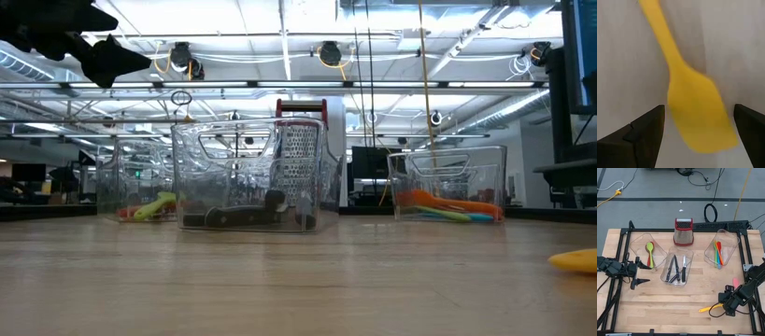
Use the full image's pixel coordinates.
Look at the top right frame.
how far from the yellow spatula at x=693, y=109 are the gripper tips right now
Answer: 0.005 m
